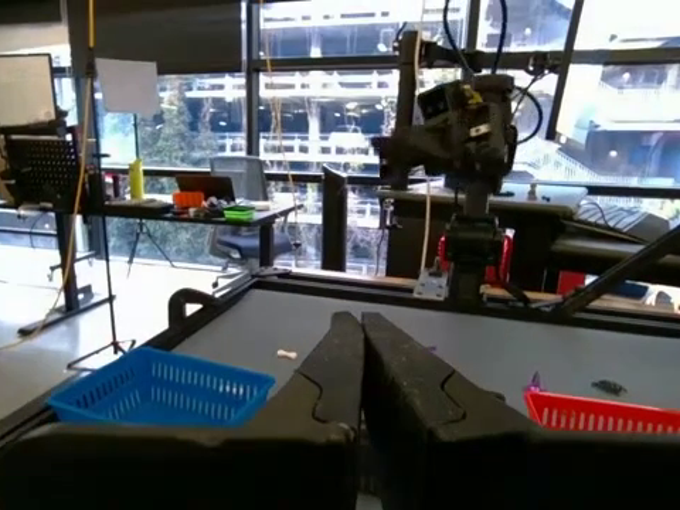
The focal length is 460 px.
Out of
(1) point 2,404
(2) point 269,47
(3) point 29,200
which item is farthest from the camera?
(2) point 269,47

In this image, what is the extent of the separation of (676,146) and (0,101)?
451.2 cm

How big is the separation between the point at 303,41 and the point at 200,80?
2.591 feet

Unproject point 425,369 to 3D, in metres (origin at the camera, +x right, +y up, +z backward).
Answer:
(0.014, -0.019, -0.077)

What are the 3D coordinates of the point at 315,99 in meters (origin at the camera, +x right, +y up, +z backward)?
(-0.174, 1.045, -3.095)

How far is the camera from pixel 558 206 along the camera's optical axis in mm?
1086

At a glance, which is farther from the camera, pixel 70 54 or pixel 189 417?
pixel 70 54

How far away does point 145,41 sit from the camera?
318.3 cm

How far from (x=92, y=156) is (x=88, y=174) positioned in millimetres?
114

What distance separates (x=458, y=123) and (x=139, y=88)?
8.751 ft

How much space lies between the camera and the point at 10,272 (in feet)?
10.659

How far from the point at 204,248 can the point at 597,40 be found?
9.268 ft

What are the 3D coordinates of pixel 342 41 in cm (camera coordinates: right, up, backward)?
(0.7, 139.1, -300.6)

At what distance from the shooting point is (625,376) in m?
0.566

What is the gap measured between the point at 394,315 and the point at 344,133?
8.353 feet

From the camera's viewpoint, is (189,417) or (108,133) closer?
(189,417)

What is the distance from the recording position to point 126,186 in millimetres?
2560

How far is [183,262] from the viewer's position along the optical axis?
3432 mm

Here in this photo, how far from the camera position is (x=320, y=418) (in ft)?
0.198

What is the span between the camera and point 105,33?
10.539 ft

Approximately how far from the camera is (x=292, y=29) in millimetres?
3039

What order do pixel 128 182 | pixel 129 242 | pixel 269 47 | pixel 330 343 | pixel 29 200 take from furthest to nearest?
1. pixel 129 242
2. pixel 269 47
3. pixel 128 182
4. pixel 29 200
5. pixel 330 343
